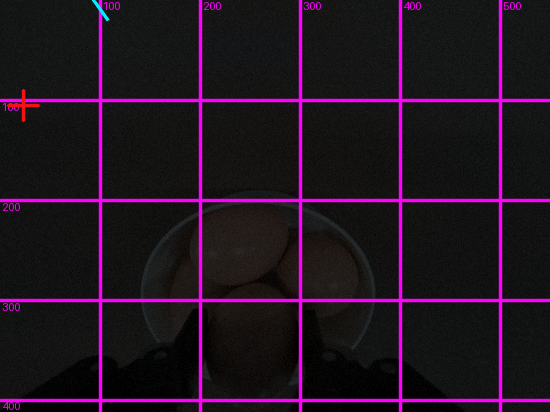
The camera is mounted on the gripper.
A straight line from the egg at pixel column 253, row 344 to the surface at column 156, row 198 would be 4.1 in long.
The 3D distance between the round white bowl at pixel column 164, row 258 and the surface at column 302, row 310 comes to 3.0 in.
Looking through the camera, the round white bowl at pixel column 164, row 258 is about 6.9 in away.
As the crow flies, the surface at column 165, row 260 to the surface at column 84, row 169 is 2.8 in.
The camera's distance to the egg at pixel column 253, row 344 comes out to 5.2 in.
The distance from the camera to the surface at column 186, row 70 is 6.6 in.
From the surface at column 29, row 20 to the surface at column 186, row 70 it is 3.0 in.
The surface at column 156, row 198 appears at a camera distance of 7.6 in.
